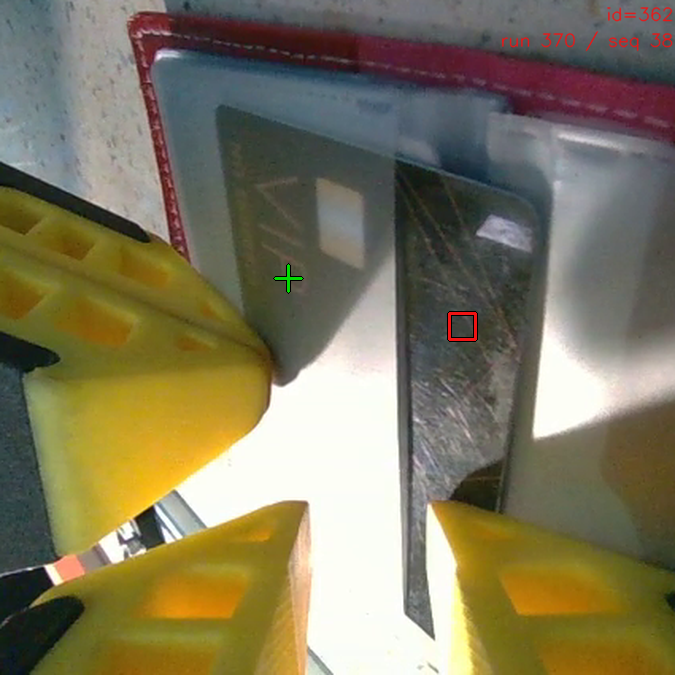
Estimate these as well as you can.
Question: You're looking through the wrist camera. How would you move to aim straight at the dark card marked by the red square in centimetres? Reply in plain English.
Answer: Move the gripper 1.1 cm right and 3.6 cm up.

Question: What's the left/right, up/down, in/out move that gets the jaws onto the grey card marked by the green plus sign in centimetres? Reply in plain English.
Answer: The grey card marked by the green plus sign is 1.3 cm left, 3.1 cm up and 2.3 cm forward.

